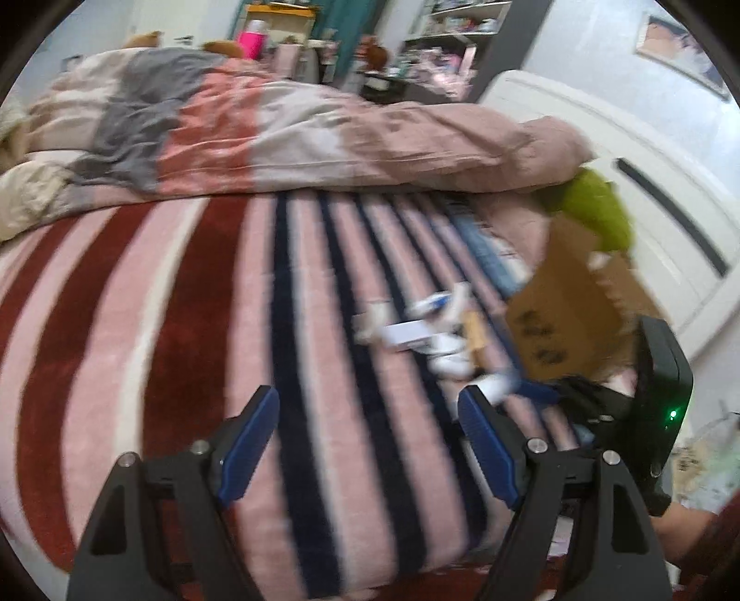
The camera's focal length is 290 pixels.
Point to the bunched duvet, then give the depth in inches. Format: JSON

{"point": [301, 134], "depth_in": 15}

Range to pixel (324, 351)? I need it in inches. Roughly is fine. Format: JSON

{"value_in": 10}

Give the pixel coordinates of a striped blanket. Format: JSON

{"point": [185, 301]}

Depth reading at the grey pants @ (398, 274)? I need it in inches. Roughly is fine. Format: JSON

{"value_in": null}

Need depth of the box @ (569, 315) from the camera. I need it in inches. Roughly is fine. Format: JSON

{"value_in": 10}

